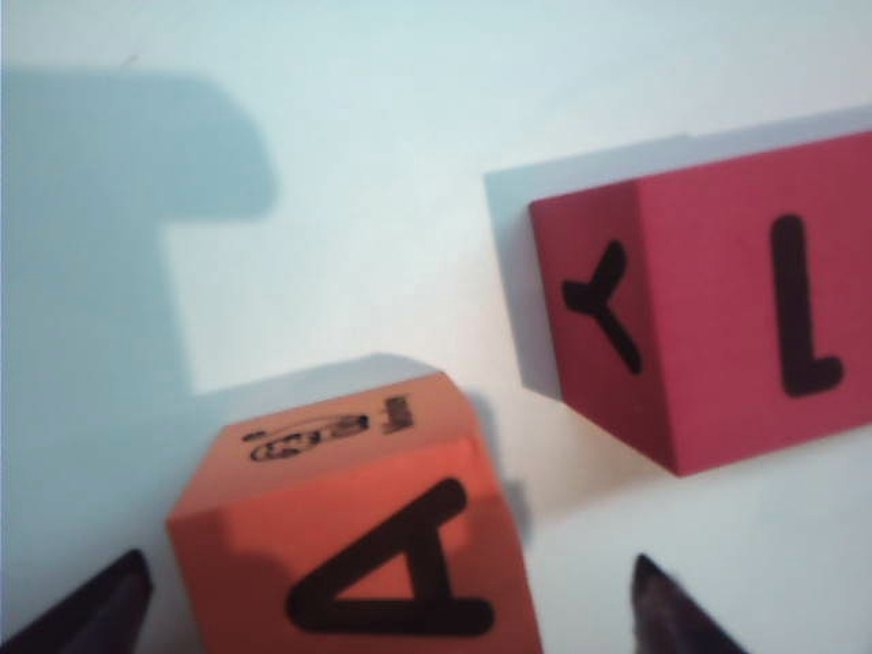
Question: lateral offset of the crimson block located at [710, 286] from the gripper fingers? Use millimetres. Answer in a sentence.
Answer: For the fingers to line up with the crimson block located at [710, 286], the hand should shift 51 mm to the right.

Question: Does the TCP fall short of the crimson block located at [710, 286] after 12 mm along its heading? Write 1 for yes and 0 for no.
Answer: 1

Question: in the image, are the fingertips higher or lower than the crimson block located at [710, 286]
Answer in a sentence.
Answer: In the image, the fingertips appear lower than the crimson block located at [710, 286].

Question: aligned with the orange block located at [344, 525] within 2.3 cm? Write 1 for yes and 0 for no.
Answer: 1

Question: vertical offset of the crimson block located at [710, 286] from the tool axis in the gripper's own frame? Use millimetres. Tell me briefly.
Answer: You'd move 37 mm up.

